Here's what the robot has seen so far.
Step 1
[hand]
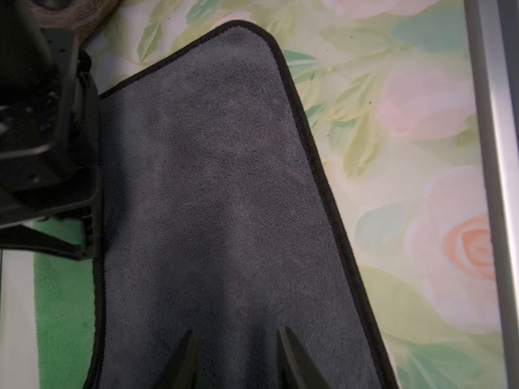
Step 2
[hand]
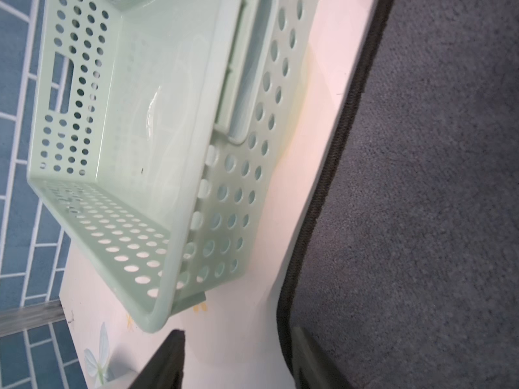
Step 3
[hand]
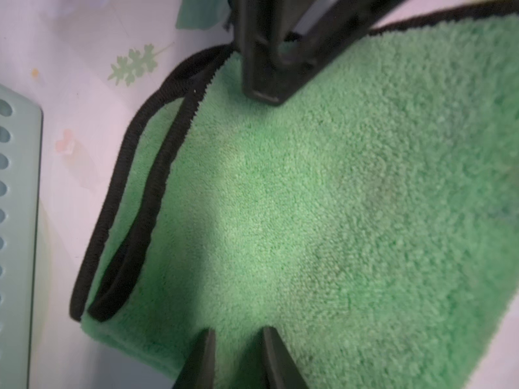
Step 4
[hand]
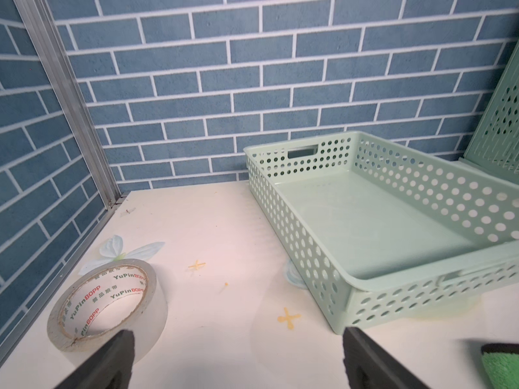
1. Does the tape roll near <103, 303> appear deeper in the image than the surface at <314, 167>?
no
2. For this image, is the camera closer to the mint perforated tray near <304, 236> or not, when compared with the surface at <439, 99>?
yes
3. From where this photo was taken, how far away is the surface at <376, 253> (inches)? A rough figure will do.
approximately 11 in
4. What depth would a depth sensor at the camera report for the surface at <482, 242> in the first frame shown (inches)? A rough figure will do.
approximately 5 in
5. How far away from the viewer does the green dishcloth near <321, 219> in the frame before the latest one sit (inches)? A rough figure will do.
approximately 4 in
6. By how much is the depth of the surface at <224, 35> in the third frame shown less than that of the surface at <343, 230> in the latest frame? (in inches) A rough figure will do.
8 in
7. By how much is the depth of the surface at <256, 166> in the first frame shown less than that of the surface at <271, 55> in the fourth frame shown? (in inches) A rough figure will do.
10 in
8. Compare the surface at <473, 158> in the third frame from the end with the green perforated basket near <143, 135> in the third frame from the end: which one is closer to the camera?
the surface at <473, 158> in the third frame from the end
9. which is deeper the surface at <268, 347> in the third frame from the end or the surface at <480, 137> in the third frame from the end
the surface at <268, 347> in the third frame from the end
